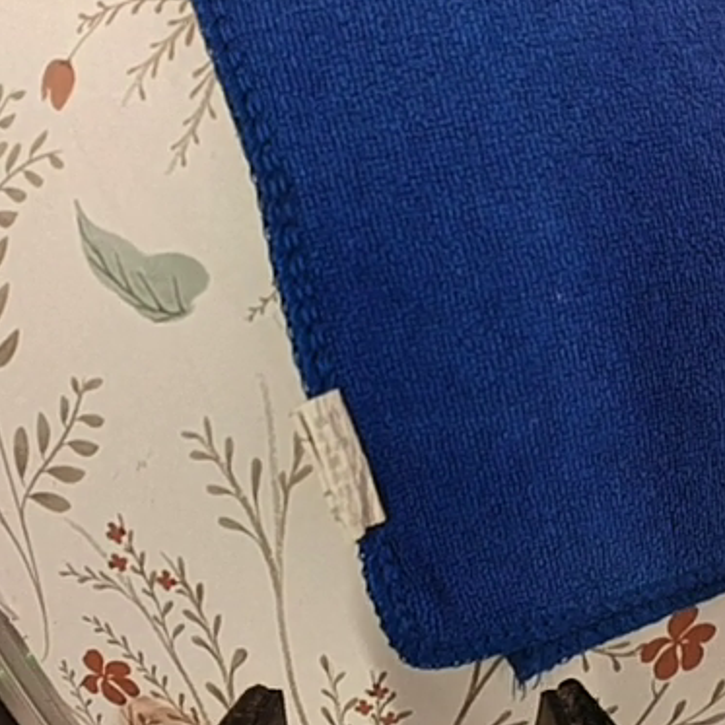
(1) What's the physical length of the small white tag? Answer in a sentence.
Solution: Along its longest axis, the small white tag measures 2.6 centimetres.
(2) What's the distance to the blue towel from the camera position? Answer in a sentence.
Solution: By my estimate, the blue towel is 10.6 centimetres from the camera.
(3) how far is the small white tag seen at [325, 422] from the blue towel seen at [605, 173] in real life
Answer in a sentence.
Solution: Measured point to point, the blue towel seen at [605, 173] and the small white tag seen at [325, 422] are 6.5 centimetres apart.
